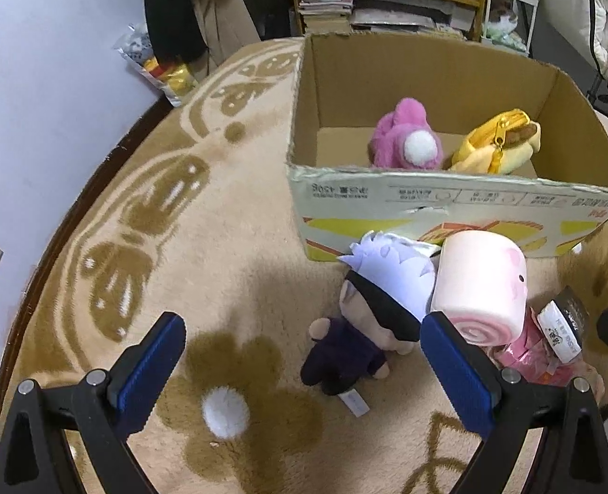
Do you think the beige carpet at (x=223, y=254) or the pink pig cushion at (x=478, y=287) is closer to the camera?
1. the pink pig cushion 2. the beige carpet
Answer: 1.
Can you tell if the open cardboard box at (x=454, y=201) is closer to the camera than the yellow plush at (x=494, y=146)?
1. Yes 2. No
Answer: 1.
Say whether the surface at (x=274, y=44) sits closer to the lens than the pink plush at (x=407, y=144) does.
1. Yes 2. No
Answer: 2.
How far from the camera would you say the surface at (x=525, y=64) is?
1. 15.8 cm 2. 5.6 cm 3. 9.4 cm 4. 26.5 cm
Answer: 1.
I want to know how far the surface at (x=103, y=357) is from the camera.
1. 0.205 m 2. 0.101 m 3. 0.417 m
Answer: 1.
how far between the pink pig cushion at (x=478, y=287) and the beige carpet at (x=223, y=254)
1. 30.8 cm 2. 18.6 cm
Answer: 2.
